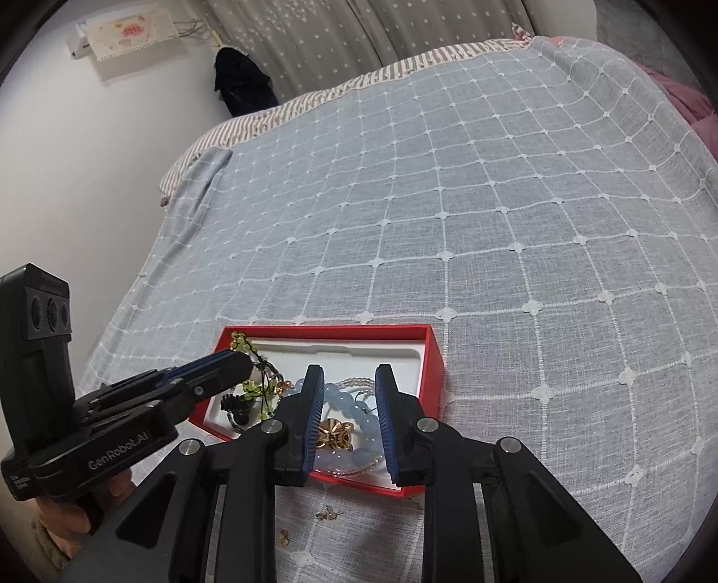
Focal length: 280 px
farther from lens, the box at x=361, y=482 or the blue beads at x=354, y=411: blue beads
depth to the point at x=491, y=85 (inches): 15
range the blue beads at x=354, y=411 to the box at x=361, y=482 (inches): 2
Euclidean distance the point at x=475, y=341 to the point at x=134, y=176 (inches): 84
